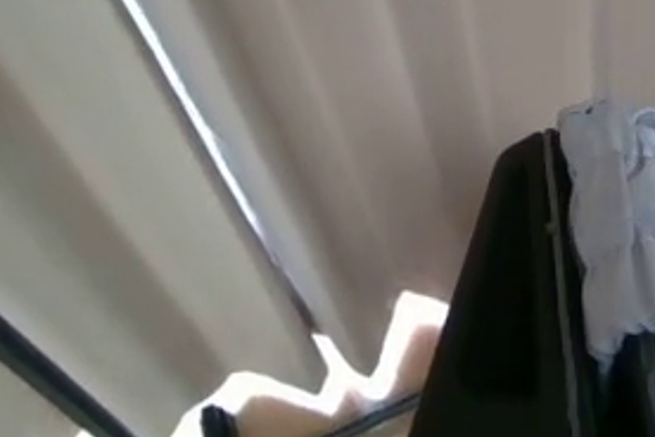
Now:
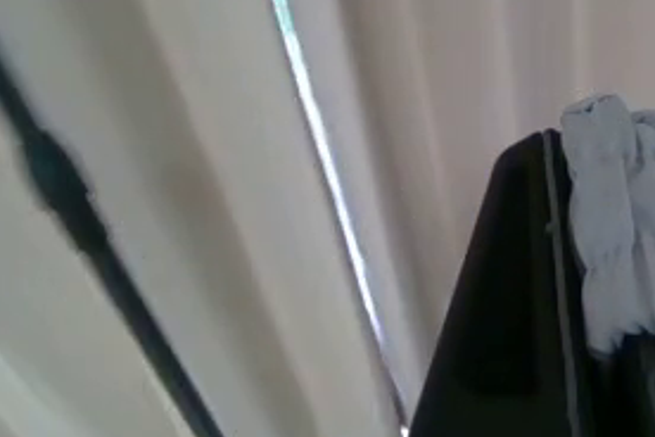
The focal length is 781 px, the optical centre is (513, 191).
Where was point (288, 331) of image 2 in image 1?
[145, 243]
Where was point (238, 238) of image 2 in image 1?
[45, 133]
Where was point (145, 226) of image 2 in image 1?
out of view
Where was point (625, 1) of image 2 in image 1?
out of view
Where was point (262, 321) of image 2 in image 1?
[109, 237]
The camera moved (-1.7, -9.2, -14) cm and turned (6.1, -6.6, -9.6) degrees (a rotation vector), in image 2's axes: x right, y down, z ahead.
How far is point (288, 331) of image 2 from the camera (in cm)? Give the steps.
Same point in image 1: (145, 243)
Lens distortion: small
With the camera's turn undone = (145, 243) rotated by (-6.1, 6.6, 9.6) degrees = (237, 270)
Disparity in y = 270 − 331 = -61 px
Pixels from centre = 270 − 191 = 79 px
Depth = (focal length × move down − pixels from centre × move ahead) / disparity = (781 × (-9.2) − 79 × (-14)) / (-61) = (-7185.2 − (-1106)) / (-61) = -6079.2 / (-61) = 99.7 cm
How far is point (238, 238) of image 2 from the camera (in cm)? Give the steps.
Same point in image 1: (45, 133)
Lens distortion: small
With the camera's turn undone = (45, 133) rotated by (-6.1, 6.6, 9.6) degrees = (170, 152)
Disparity in y = 152 − 238 = -86 px
Pixels from centre = 152 − 191 = -39 px
Depth = (focal length × move down − pixels from centre × move ahead) / disparity = (781 × (-9.2) − (-39) × (-14)) / (-86) = (-7185.2 − 546) / (-86) = -7731.2 / (-86) = 89.9 cm
